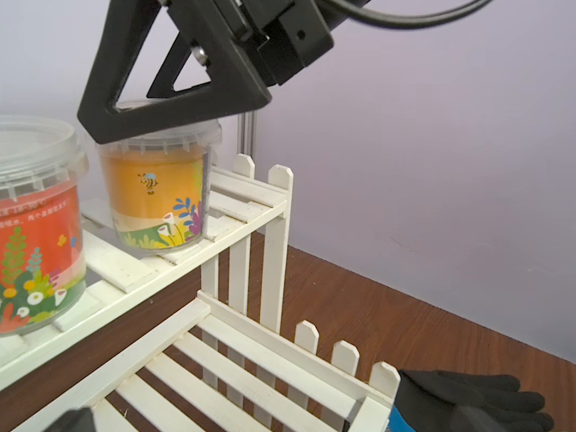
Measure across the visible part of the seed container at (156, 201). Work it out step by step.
Actual size ≈ 5.1 cm
Opposite edges: (109, 203), (207, 181)
Apparent size = √((207 − 109)² + (203 − 181)²) = 100 px
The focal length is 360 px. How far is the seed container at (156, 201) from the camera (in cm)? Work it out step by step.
Depth = focal length × actual size / apparent size = 360 × 5.1 / 100 = 18.4 cm
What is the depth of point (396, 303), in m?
0.621
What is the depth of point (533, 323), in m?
0.582
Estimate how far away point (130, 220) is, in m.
0.186
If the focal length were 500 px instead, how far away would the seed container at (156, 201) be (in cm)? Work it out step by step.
Depth = focal length × actual size / apparent size = 500 × 5.1 / 100 = 25.5 cm
